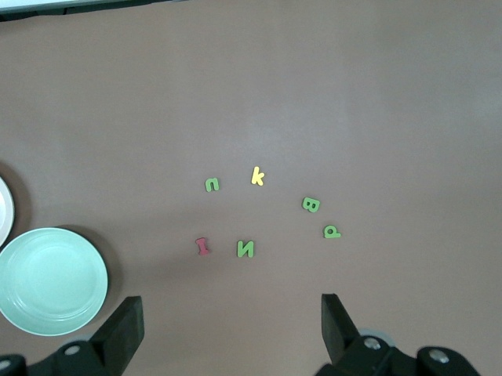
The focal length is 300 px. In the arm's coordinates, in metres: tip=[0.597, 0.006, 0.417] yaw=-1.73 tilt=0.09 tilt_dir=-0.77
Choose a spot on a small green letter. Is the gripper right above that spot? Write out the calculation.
Small green letter: pixel (213, 180)
Spot straight below the gripper: (233, 211)
Gap right in the image ≈ -0.036 m
Gap up in the image ≈ 0.060 m
Image right, in the arm's axes = (cos(yaw), sin(yaw)) = (cos(-1.73), sin(-1.73)) = (-0.159, -0.987)
Image up, in the arm's axes = (-sin(yaw), cos(yaw)) = (0.987, -0.159)
Move = gap right * image right + gap up * image up = -0.036 * (-0.159, -0.987) + 0.060 * (0.987, -0.159) = (0.065, 0.026) m
Target = tip + move = (0.597, 0.006) + (0.065, 0.026) = (0.662, 0.032) m
Distance to move = sqrt(0.065^2 + 0.026^2) = 0.070 m
Lined up (within 0.02 m)? 0.070 >= 0.02, so no
